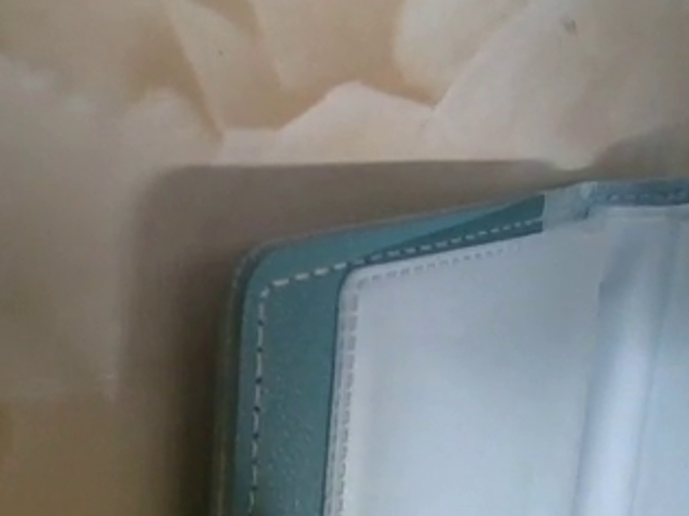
The camera is separated from the point at (508,154) by 12.4 centimetres.
The camera sees the point at (267,388) at a depth of 8.9 centimetres.
The depth of the point at (449,307) exceeds that of the point at (134,322) by 2.5 centimetres.
The camera is separated from the point at (119,121) by 7.7 centimetres.
Measured in 3D, the distance from the point at (508,154) to the point at (348,370) is 4.4 centimetres.
The range from the camera to the point at (156,71) is 7.9 centimetres.
The depth at the point at (348,370) is 9.7 centimetres.
